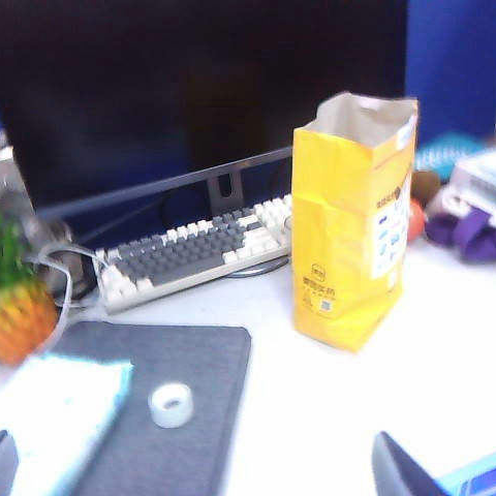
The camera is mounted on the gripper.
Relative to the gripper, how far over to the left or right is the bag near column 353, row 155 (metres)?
Right: 0.118 metres

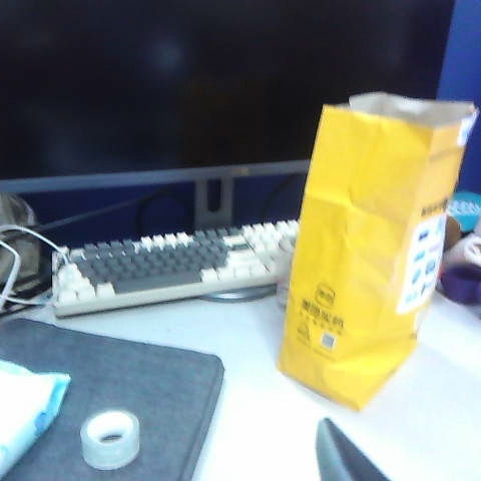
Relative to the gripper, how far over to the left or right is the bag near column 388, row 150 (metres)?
Right: 0.155 metres

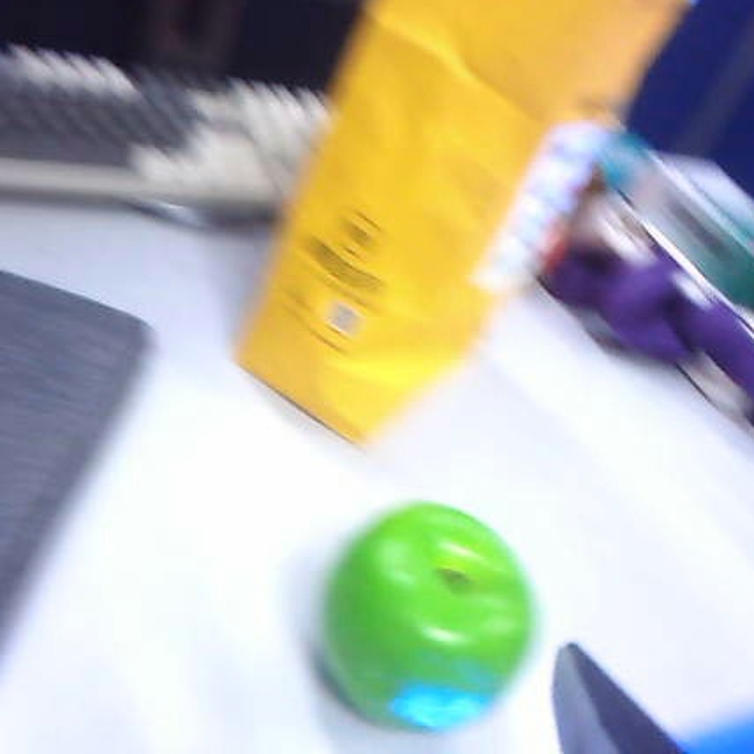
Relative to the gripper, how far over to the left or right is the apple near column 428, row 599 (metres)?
Right: 0.043 metres

